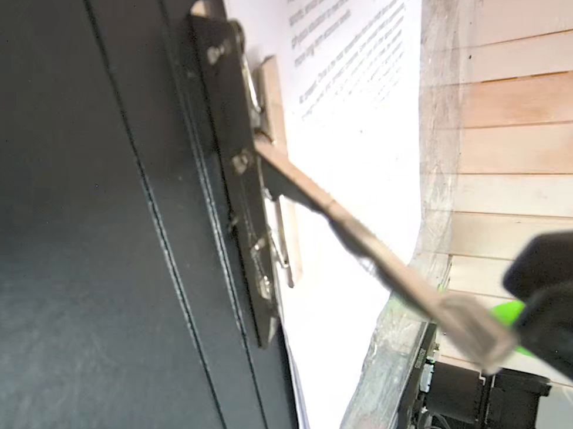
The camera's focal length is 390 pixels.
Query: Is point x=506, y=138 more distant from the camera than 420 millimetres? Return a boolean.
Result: True
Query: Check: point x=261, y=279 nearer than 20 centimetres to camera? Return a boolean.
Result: True
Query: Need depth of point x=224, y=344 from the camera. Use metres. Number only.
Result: 0.11
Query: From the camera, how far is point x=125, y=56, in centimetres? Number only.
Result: 7
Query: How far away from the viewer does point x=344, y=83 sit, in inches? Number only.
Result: 7
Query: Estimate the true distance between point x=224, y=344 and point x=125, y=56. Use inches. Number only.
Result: 3
